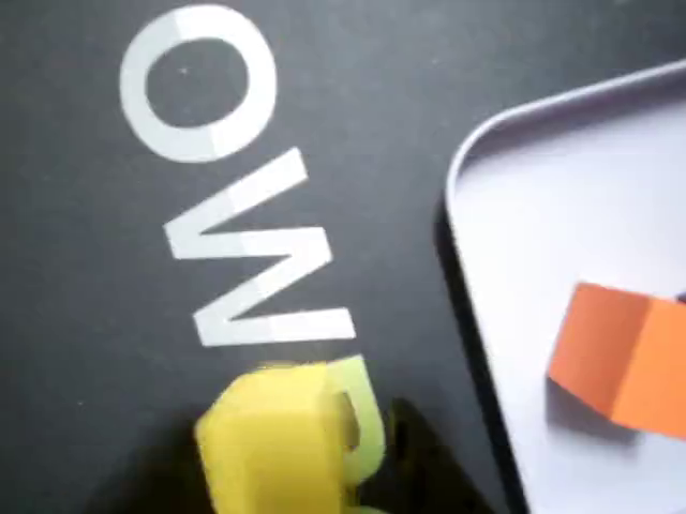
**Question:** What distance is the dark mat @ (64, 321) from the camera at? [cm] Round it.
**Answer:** 11

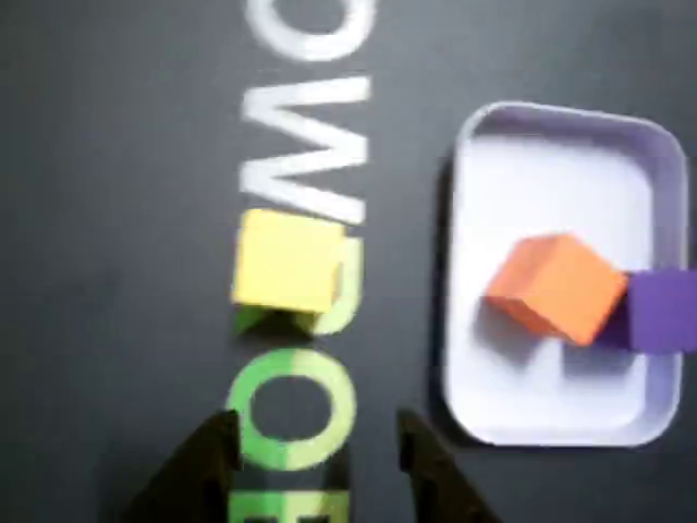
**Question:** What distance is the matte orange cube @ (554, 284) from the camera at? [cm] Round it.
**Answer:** 12

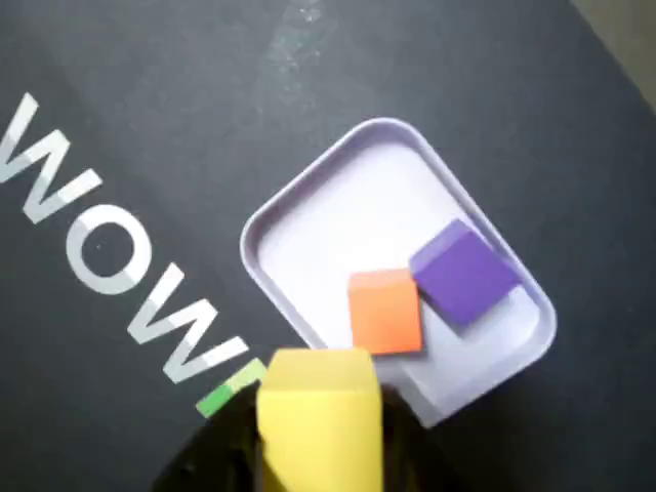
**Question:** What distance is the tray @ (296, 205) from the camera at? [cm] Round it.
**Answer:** 15

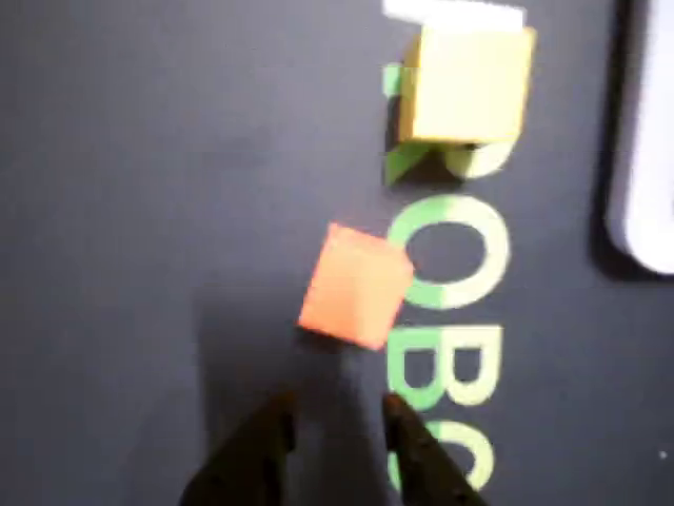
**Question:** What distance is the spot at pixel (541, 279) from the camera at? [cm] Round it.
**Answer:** 13

